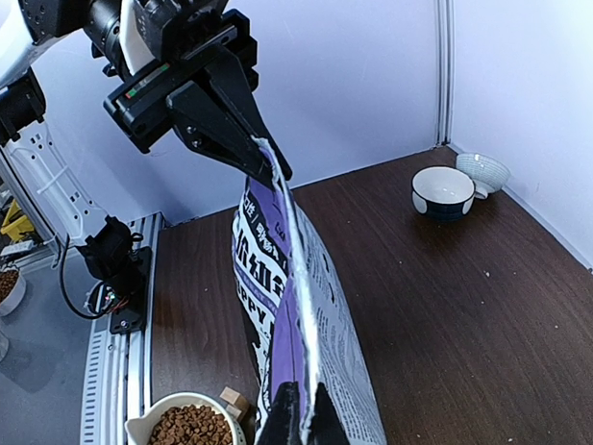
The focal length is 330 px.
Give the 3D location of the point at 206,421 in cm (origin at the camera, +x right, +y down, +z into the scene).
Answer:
(-10.4, 22.9, 31.8)

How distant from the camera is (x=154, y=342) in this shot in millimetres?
451

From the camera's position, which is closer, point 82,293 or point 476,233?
point 476,233

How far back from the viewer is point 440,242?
506 mm

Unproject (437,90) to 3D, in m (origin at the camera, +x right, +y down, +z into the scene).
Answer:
(0.340, -0.316, 0.692)

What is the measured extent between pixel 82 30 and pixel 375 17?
1.884 feet

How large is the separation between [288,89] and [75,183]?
431mm

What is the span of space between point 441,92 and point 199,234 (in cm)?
63.8

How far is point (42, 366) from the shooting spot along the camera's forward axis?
0.42 meters

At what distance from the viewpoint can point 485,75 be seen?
0.55 meters

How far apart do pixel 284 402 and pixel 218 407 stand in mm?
294

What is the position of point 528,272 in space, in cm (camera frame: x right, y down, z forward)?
(36.5, 7.9, 42.1)

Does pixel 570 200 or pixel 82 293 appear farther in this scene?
pixel 82 293

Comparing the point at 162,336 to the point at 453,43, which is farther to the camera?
the point at 453,43

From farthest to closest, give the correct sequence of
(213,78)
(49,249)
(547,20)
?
1. (49,249)
2. (547,20)
3. (213,78)

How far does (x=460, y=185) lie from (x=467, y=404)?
1.178ft

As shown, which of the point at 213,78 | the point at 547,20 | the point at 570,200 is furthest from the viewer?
the point at 570,200

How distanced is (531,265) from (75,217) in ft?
2.32

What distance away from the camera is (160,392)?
385 mm

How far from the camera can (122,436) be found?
0.33 m

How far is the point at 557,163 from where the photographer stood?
1.449 feet

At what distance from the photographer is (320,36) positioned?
1.850 feet

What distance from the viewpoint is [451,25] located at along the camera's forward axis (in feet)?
1.88
